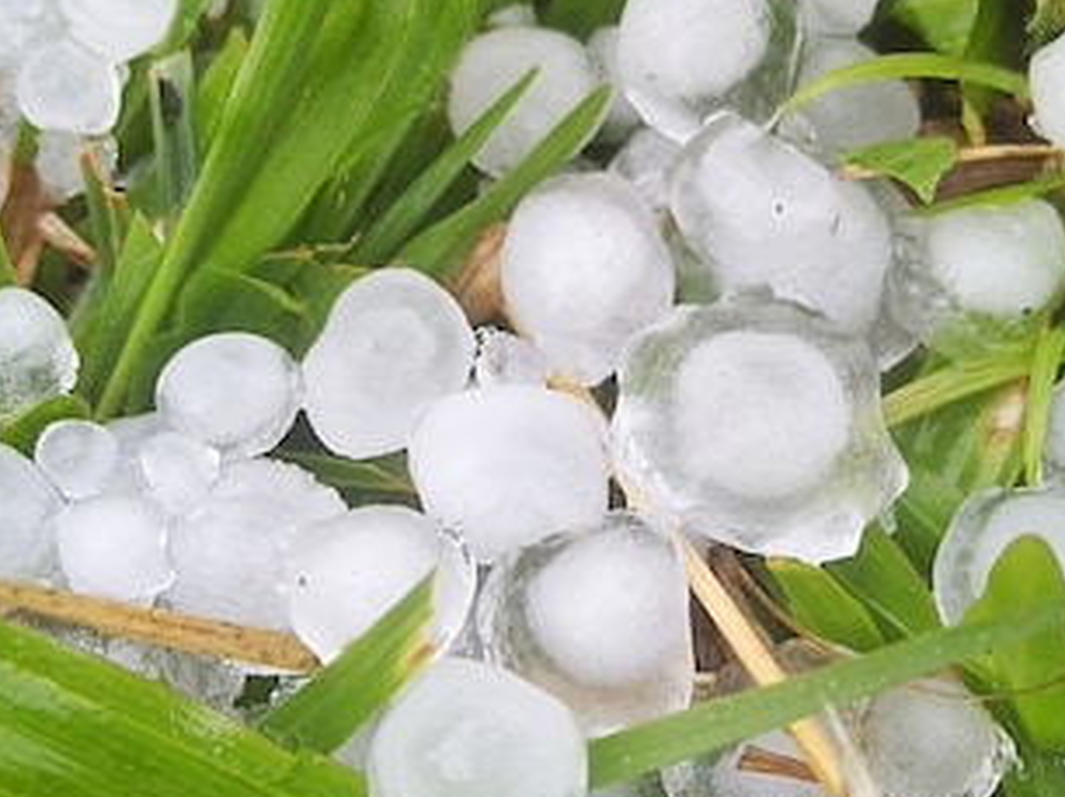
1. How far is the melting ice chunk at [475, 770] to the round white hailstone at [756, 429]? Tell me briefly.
It's about 3.8cm.
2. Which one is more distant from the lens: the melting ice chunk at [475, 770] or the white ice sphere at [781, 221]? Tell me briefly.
My answer is the white ice sphere.
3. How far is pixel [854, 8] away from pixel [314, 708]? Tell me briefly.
approx 8.8cm
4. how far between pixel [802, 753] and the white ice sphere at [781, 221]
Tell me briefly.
~4.6cm
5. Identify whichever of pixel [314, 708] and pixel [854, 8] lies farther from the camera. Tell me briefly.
Pixel [854, 8] is deeper.
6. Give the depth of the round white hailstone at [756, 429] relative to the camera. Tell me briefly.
Around 24.2cm.
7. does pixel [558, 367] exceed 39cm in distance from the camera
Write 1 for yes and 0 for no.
0
